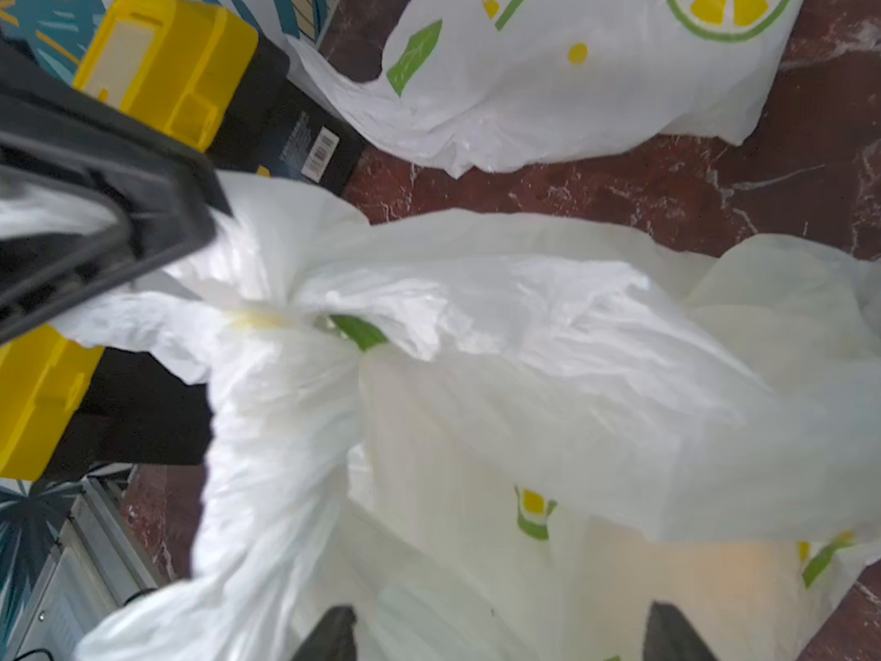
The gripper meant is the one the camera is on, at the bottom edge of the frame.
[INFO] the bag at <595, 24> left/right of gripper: Right.
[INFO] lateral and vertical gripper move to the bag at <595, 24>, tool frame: Right by 0.051m, up by 0.086m.
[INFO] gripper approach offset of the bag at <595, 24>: 0.275m.
